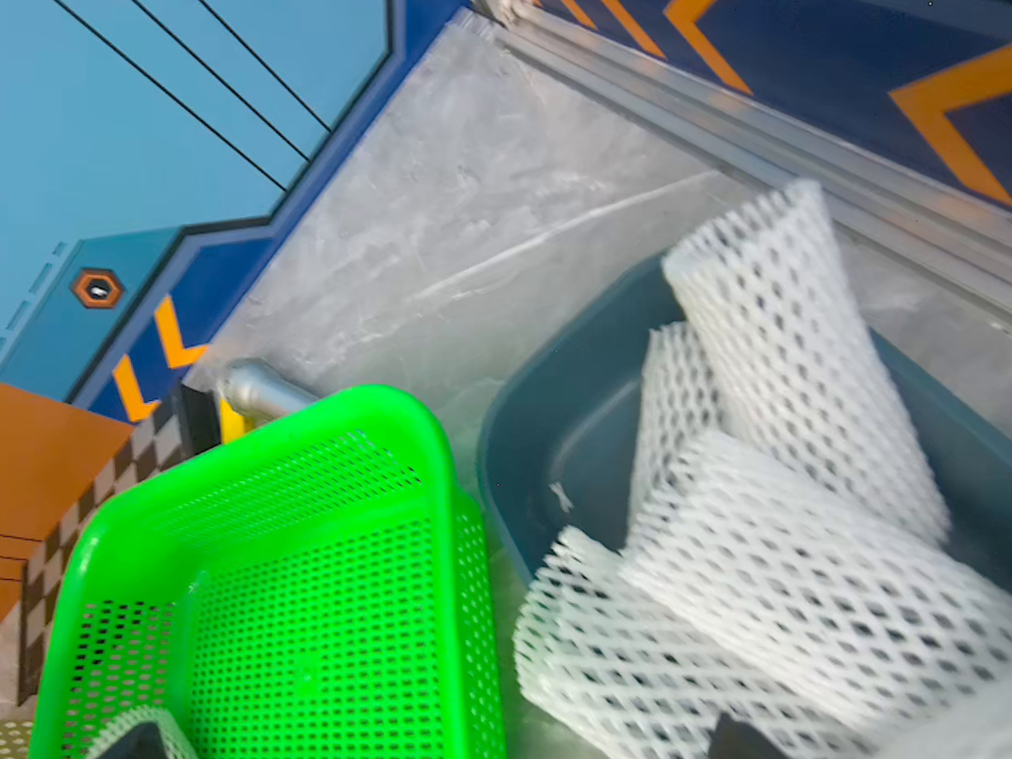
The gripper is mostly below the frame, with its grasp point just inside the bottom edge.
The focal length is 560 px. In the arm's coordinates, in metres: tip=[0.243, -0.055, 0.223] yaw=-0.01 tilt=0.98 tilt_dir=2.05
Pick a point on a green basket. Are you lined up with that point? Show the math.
Green basket: pixel (278, 591)
Spot straight below the gripper: (649, 712)
Offset right in the picture ≈ -0.305 m
Offset up in the picture ≈ 0.062 m
Picture right, in the arm's axes = (cos(yaw), sin(yaw)) = (cos(-0.01), sin(-0.01)) = (1.000, -0.010)
Picture up, in the arm's axes = (-sin(yaw), cos(yaw)) = (0.010, 1.000)
Move = offset right × picture right + offset up × picture up = -0.305 × (1.000, -0.010) + 0.062 × (0.010, 1.000) = (-0.304, 0.065) m
Target = tip + move = (0.243, -0.055) + (-0.304, 0.065) = (-0.061, 0.010) m
Length of the move = √((-0.304)² + 0.065²) = 0.311 m
Lined up (within 0.02 m)? 0.311 ≥ 0.02, so no
